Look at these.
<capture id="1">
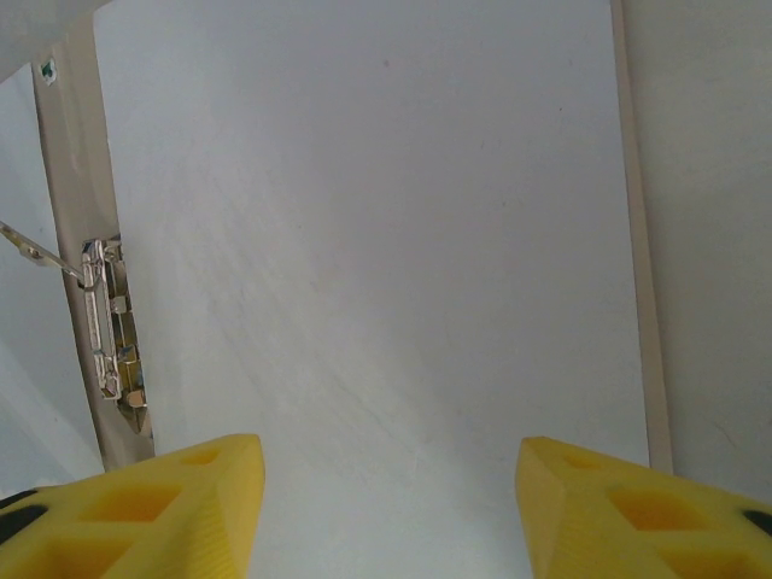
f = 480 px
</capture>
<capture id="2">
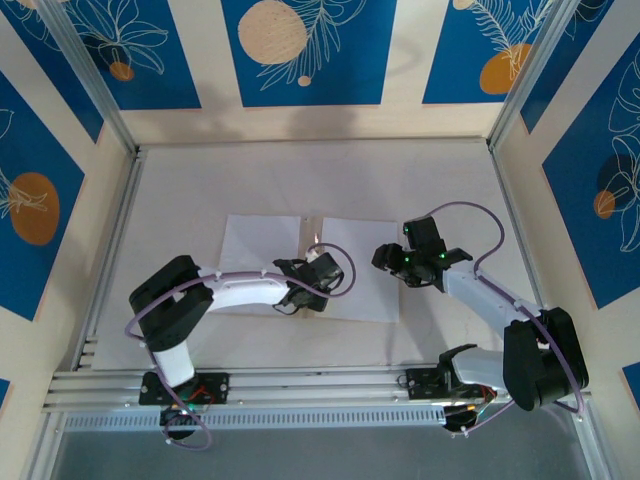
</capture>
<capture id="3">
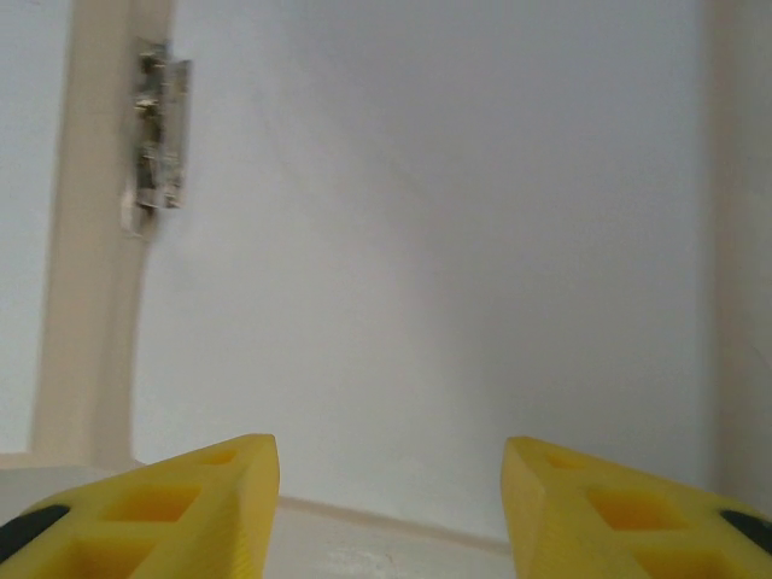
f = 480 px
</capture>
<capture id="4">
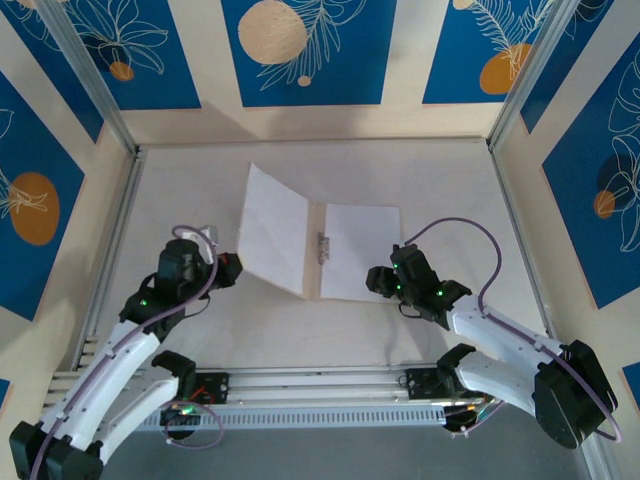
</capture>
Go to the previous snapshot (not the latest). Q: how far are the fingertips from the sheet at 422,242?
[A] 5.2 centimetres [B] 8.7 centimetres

[B] 8.7 centimetres

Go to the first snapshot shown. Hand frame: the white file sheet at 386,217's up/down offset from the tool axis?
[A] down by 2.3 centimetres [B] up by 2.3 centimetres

[B] up by 2.3 centimetres

